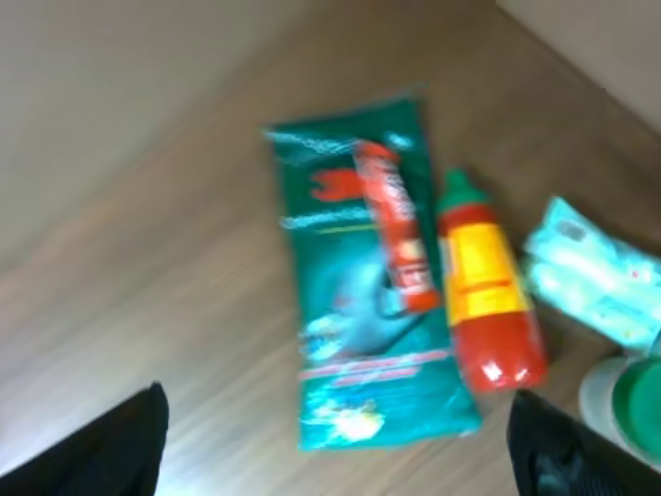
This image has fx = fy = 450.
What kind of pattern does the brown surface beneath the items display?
A streaked, wood-like grain.
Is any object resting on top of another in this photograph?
Yes, one is.
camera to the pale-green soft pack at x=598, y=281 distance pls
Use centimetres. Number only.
34.1
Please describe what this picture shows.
The picture shows several packaged items, including a flat packet, a slim tube and a squeeze bottle, on a brown wooden-looking surface, with dark gripper fingers at the lower edge.
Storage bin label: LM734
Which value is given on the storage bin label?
The storage bin label gives the value LM734.
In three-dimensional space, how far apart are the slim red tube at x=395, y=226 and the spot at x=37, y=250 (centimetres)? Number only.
36.7
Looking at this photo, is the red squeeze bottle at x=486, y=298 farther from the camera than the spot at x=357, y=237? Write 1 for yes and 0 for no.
0
